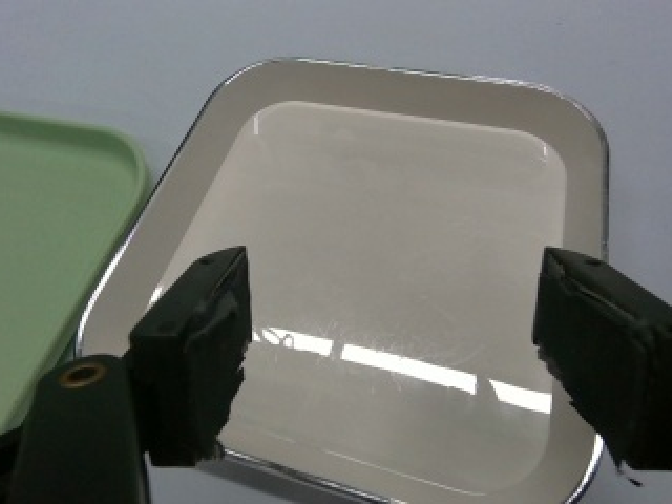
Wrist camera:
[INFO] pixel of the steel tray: <383, 274>
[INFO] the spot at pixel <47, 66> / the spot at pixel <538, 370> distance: 274 mm
